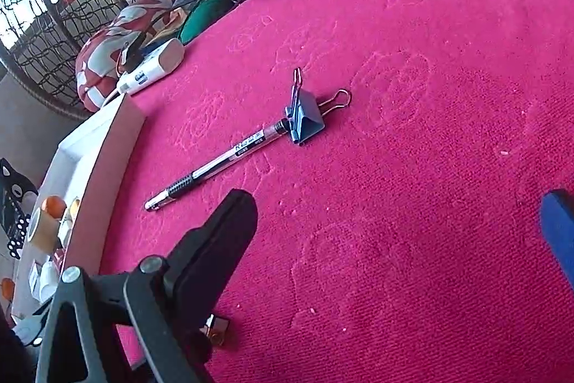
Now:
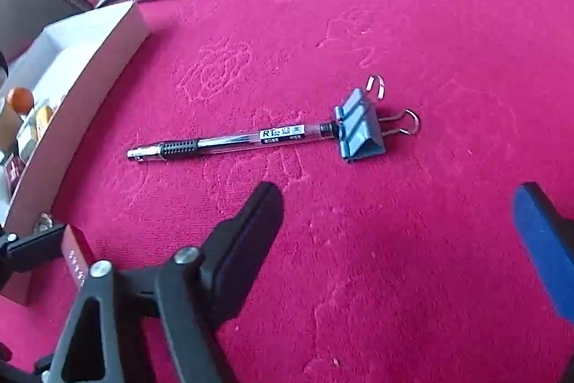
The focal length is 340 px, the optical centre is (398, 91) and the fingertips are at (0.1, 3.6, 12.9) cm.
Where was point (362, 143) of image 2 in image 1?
[302, 124]
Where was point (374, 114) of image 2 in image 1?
[312, 101]
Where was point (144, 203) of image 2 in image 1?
[164, 239]
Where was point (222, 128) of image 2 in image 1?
[211, 159]
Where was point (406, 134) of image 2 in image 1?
[341, 108]
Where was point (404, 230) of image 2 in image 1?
[349, 182]
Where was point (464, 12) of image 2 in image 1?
out of view
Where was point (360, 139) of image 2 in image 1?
[301, 121]
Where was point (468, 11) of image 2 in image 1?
out of view
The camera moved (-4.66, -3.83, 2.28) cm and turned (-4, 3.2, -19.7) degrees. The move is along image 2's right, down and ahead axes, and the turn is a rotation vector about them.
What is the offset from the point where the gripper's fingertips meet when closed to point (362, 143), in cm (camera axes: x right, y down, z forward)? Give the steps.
In image 1: (302, 124)
Lens distortion: small
Corrected for the turn = (302, 124) rotated by (4, -3.2, 19.7) degrees = (280, 63)
Disparity in x = 280 - 362 = -82 px
Pixels from centre = 280 - 398 = -118 px
Depth = (focal length * move right - pixels from centre * move ahead) / disparity = (340 * (-4.66) - (-118) * 2.28) / (-82) = (-1584.4 - (-269.04)) / (-82) = -1315.36 / (-82) = 16.0 cm
Right of the camera = (x - centre x) * depth / focal length = (362 - 398) * 16.0 / 340 = -1.7 cm
Down from the camera = (y - centre y) * depth / focal length = (143 - 91) * 16.0 / 340 = 2.4 cm
From the fingertips = (right, down, depth) - fingertips = (-1.7, 2.4, 16.0) - (0.1, 3.6, 12.9) = (-1.8, -1.2, 3.1) cm
Between the fingers? no
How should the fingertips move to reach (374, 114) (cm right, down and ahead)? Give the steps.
In image 1: (312, 101)
Lens distortion: small
Corrected for the turn = (312, 101) rotated by (4, -3.2, 19.7) degrees = (297, 44)
Disparity in x = 297 - 374 = -77 px
Pixels from centre = 297 - 398 = -101 px
Depth = (focal length * move right - pixels from centre * move ahead) / disparity = (340 * (-4.66) - (-101) * 2.28) / (-77) = (-1584.4 - (-230.28)) / (-77) = -1354.12 / (-77) = 17.6 cm
Right of the camera = (x - centre x) * depth / focal length = (374 - 398) * 17.6 / 340 = -1.2 cm
Down from the camera = (y - centre y) * depth / focal length = (114 - 91) * 17.6 / 340 = 1.2 cm
From the fingertips = (right, down, depth) - fingertips = (-1.2, 1.2, 17.6) - (0.1, 3.6, 12.9) = (-1.3, -2.4, 4.7) cm
Between the fingers? no
